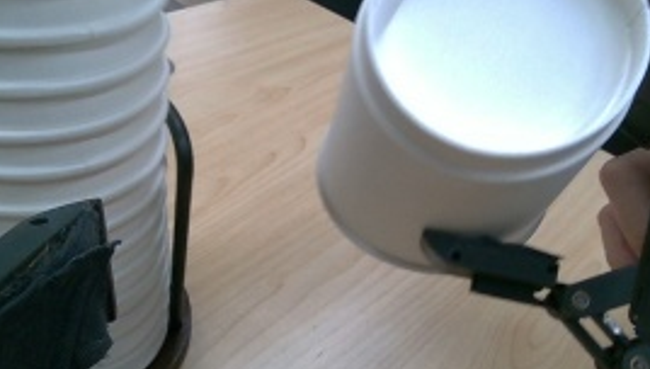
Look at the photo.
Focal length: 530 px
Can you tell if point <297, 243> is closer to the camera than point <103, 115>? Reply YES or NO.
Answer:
NO
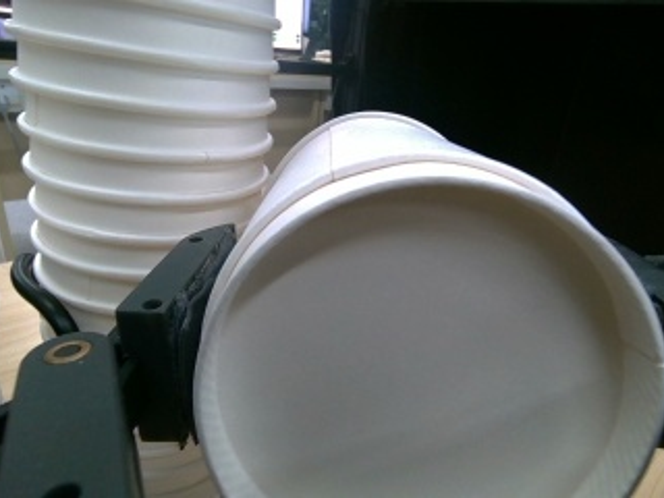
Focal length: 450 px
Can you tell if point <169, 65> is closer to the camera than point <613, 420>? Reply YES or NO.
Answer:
NO
